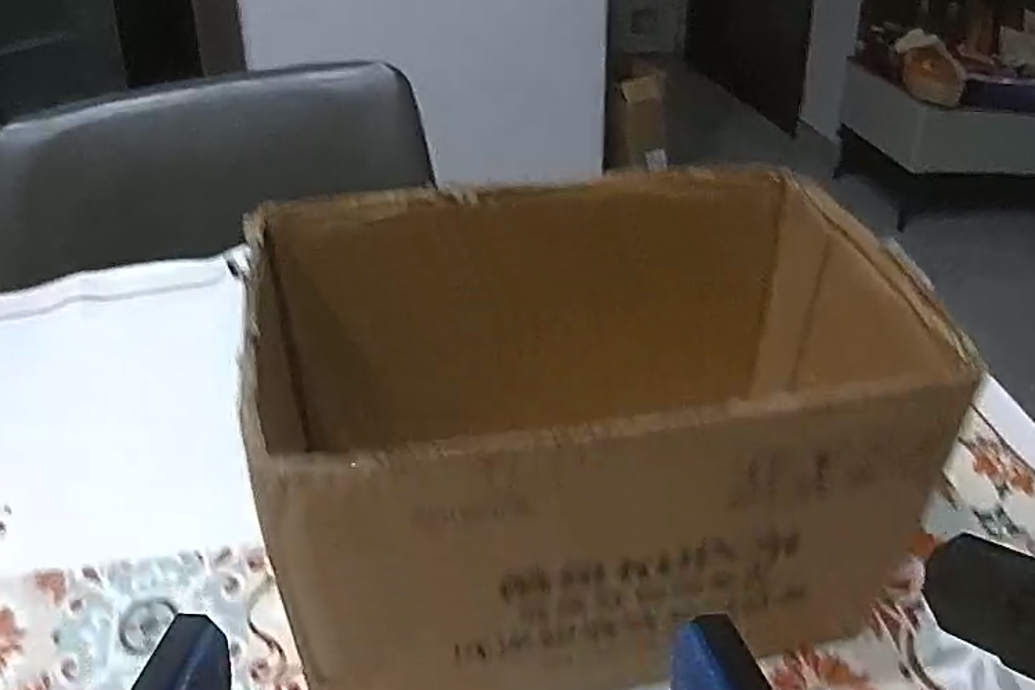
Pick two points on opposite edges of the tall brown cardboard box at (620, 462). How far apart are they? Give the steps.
Physical size: about 19.7 cm
Opposite edges: (581, 184), (651, 678)
Size in the image = sqrt((651 - 581)^2 + (678 - 184)^2) = 499 px
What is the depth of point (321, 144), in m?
0.636
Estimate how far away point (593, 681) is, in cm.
30.9
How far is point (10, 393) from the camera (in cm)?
49.5
